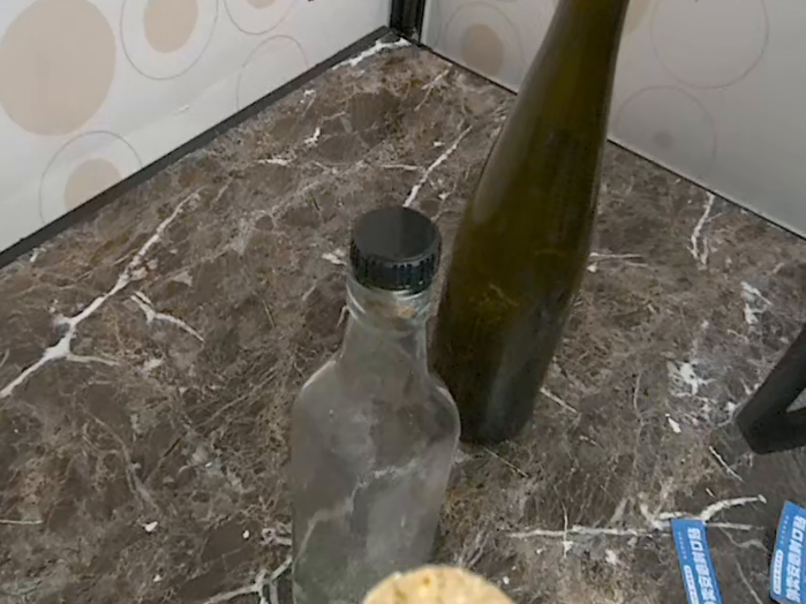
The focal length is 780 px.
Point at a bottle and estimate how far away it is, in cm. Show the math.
Position in the image: (370, 416)
Endpoints: (291, 430), (458, 430)
Size in pixels = 458 - 291 = 167 px
Real size ≈ 6.4 cm
Distance = focal length × real size / size in pixels = 780 × 6.4 / 167 = 29.9 cm
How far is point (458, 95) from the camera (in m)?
0.780
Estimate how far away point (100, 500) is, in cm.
46.9
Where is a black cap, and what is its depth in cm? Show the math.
Position in the image: (393, 238)
Endpoints: (351, 246), (440, 252)
Size in pixels = √((440 - 351)² + (252 - 246)²) = 89 px
Real size ≈ 2.7 cm
Distance = focal length × real size / size in pixels = 780 × 2.7 / 89 = 23.7 cm
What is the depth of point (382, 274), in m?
0.235
